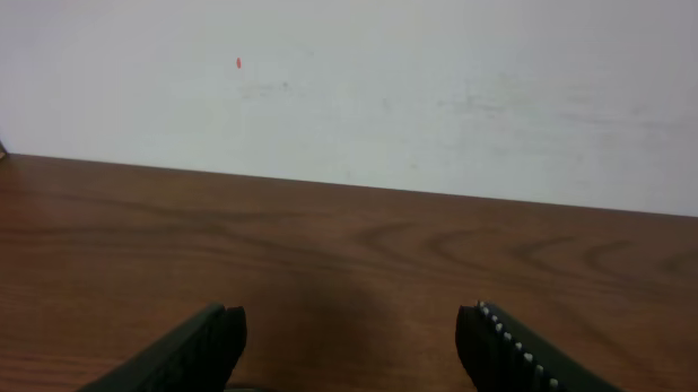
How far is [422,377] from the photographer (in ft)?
1.135

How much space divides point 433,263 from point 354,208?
135 millimetres

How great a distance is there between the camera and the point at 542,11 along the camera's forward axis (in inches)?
15.02

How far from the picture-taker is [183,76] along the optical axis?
46.0cm

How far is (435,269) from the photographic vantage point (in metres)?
0.446

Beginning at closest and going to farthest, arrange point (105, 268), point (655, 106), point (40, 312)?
point (40, 312) < point (105, 268) < point (655, 106)

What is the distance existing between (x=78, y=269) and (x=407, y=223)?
1.296ft

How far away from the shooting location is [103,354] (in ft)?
1.122

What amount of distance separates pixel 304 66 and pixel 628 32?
1.186 ft

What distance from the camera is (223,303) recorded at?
0.391m

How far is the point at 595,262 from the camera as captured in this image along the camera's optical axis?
1.549ft

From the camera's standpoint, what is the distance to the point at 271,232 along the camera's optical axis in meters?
0.472

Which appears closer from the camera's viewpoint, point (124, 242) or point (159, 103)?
point (124, 242)

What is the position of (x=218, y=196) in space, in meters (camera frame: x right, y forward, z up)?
(-0.183, 0.518, 0.000)

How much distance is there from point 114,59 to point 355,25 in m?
0.301

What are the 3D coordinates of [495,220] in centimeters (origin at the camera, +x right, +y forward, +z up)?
(20.8, 51.9, -3.5)

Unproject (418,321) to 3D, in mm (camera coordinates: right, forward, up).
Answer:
(74, 391, -134)

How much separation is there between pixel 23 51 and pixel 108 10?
5.47 inches

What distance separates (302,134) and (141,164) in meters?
0.258

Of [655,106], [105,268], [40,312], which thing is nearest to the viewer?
[40,312]

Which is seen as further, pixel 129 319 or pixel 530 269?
pixel 530 269

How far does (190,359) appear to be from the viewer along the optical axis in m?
0.071

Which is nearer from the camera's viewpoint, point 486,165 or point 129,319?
point 129,319
